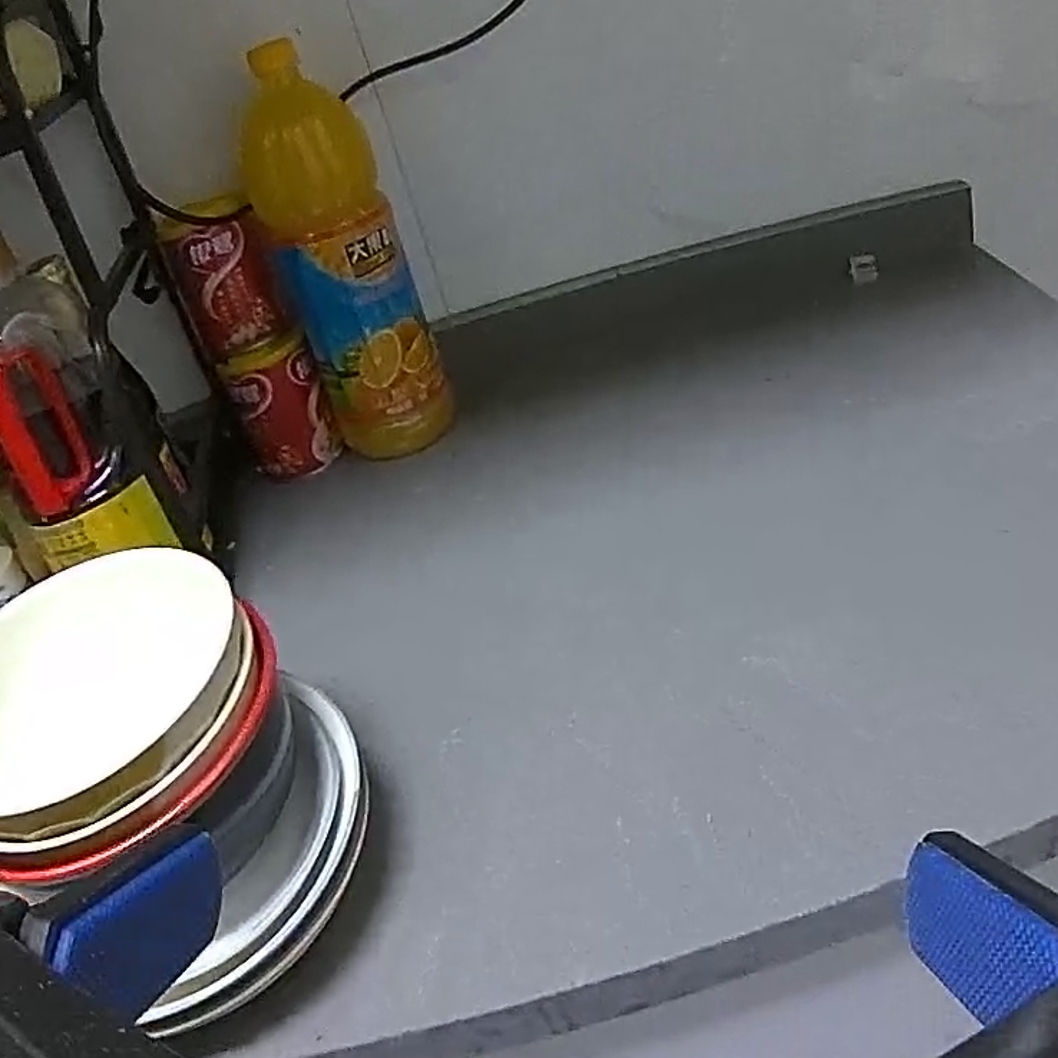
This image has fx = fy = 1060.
Is the orange juice bottle narrower than a width of 4 cm? Yes or no?

No.

In screen terms, is the orange juice bottle up or down from the plate at (303,852)?

up

